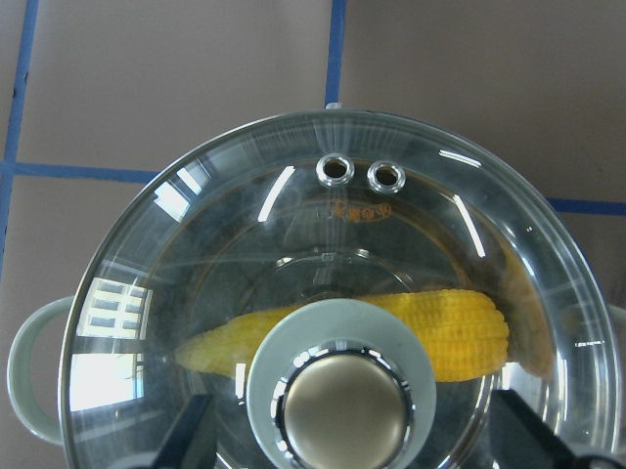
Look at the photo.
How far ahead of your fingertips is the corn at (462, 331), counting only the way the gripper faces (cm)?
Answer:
approximately 7.6cm
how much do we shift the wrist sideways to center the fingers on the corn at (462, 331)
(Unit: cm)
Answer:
6.4cm right
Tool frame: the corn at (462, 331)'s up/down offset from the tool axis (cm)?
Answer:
0.1cm up
